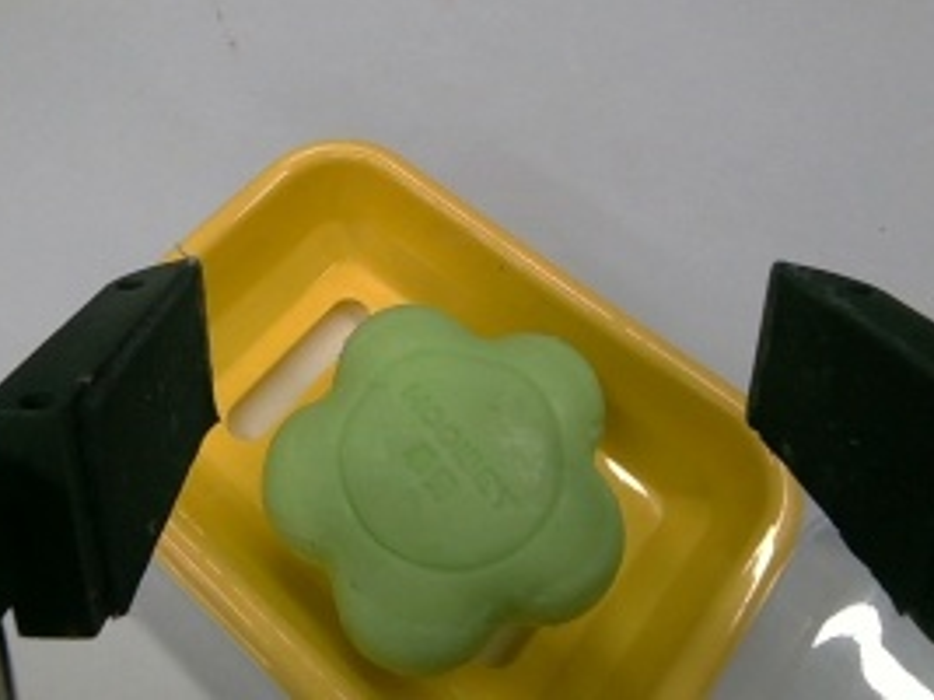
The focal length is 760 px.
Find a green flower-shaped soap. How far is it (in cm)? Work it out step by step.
Pixel: (446, 484)
Edge pixels: (294, 548), (602, 407)
Size in the image = √((602 - 294)² + (548 - 407)²) = 339 px
Real size ≈ 6.0 cm
Depth = focal length × real size / size in the image = 760 × 6.0 / 339 = 13.5 cm
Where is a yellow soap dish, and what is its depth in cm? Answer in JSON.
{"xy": [690, 439], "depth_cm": 15.2}
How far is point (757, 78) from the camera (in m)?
0.230
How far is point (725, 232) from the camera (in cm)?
20.4
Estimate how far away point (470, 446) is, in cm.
13.1
